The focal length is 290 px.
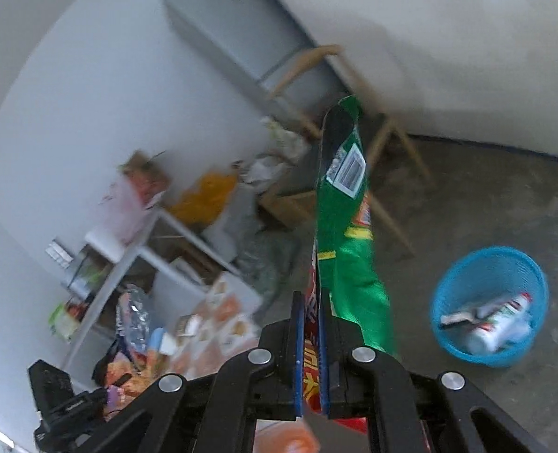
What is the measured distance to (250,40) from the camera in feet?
4.946

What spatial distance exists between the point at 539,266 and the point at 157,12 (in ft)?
9.188

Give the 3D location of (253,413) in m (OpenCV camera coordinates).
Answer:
(-0.008, 0.048, 0.063)

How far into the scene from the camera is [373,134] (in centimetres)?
84.8

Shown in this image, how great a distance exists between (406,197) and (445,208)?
236 mm

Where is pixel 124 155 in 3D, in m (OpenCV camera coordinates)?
(-1.295, -0.583, 2.109)

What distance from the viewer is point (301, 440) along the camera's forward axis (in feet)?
0.973

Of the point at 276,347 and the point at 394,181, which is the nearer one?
the point at 276,347

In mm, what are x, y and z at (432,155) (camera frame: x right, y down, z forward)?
(715, -342, 1197)

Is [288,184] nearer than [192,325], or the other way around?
[192,325]

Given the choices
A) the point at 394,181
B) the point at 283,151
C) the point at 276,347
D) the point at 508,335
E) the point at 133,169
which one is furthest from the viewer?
the point at 133,169

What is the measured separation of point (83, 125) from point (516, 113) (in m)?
2.799

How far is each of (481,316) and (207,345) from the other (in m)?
0.574

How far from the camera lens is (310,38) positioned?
145.1 cm

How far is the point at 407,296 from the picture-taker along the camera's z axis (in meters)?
0.854

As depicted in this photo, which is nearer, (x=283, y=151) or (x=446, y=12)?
(x=446, y=12)

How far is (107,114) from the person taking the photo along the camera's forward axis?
1950 mm

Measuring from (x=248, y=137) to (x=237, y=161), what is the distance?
0.696 feet

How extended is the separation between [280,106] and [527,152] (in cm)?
139.7

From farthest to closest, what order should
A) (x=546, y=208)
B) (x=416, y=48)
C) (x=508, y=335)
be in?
(x=416, y=48) → (x=546, y=208) → (x=508, y=335)

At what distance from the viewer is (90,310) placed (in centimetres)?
109.2

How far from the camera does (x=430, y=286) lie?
809mm

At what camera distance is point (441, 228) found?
909 millimetres
